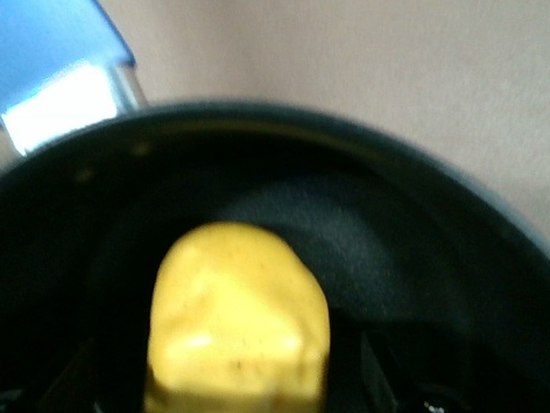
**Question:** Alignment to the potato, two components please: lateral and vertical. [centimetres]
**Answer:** right: 0.4 cm; up: 2.3 cm

